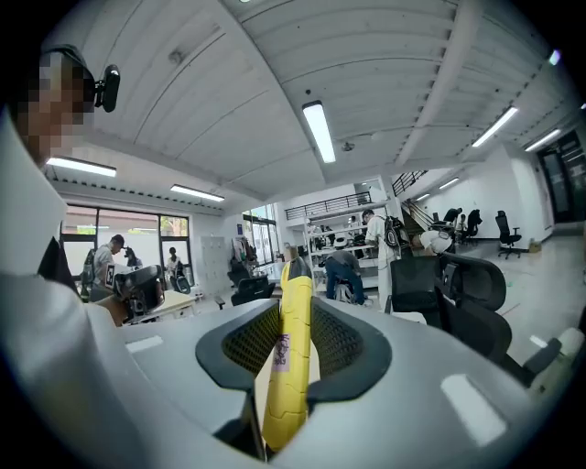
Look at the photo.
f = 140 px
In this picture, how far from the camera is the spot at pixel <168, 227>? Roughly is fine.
316 centimeters
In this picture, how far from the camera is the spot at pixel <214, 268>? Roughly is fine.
376 centimeters
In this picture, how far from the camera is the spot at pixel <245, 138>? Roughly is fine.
173 centimeters
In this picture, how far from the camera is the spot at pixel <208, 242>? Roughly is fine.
370 centimeters
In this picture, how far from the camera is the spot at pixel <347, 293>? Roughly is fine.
231 centimeters
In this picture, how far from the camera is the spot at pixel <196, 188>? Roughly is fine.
284 centimeters
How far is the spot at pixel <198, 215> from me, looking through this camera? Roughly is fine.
393 centimeters
